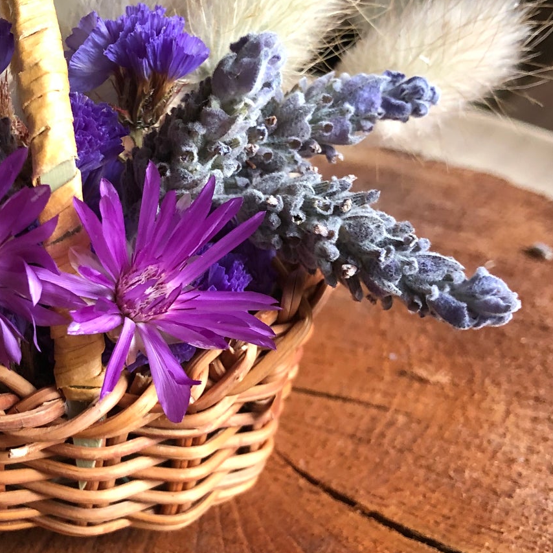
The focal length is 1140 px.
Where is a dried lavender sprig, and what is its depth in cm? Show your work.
Pixel: (314, 203)
Opposite edges: (198, 87), (505, 323)
Apparent size = sqrt((505 - 198)^2 + (323 - 87)^2) = 387 px
True size ≈ 5.4 cm
Distance = focal length * true size / apparent size = 1140 * 5.4 / 387 = 15.9 cm
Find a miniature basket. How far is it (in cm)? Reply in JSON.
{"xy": [23, 421], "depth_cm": 15.4}
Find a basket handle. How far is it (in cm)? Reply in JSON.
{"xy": [50, 148], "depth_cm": 14.7}
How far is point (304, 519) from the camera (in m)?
0.196
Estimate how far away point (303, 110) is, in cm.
16.2
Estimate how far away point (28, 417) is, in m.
0.154
